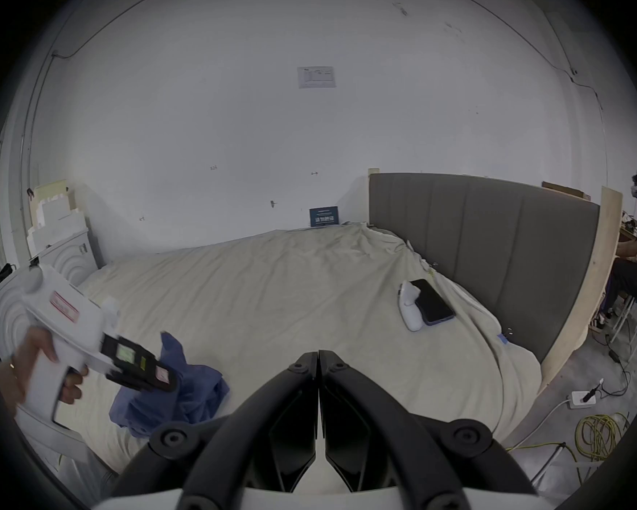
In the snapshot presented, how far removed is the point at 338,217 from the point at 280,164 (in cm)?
48.6

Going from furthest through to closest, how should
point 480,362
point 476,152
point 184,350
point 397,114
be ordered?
point 476,152 → point 397,114 → point 184,350 → point 480,362

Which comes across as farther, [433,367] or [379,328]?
[379,328]

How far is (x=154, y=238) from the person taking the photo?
1.17 metres

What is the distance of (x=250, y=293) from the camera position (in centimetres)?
58.6

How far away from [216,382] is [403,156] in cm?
145.4

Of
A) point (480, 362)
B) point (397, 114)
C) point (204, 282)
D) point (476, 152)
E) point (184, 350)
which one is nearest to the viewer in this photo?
point (480, 362)

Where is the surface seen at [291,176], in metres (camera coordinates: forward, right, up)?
(1.173, -0.160, 0.466)

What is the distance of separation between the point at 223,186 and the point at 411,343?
4.073 ft

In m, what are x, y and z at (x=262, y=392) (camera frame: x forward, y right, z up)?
(0.064, -0.021, -0.051)

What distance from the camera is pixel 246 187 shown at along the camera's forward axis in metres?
1.16

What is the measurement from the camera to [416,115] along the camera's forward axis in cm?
108.9

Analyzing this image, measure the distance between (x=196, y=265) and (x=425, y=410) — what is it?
3.136 feet

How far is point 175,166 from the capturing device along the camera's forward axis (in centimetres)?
103.5

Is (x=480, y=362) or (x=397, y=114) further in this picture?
(x=397, y=114)

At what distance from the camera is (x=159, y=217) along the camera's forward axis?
1.13 metres

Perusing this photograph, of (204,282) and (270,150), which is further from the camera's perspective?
(270,150)

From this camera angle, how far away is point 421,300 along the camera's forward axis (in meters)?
0.46

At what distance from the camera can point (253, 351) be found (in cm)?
38.1

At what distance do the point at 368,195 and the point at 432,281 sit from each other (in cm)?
87.6

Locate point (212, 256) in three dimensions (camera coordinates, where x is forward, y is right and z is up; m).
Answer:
(0.934, -0.525, -0.002)

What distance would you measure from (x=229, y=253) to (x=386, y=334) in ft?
2.67

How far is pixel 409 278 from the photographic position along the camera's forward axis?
55.8 cm
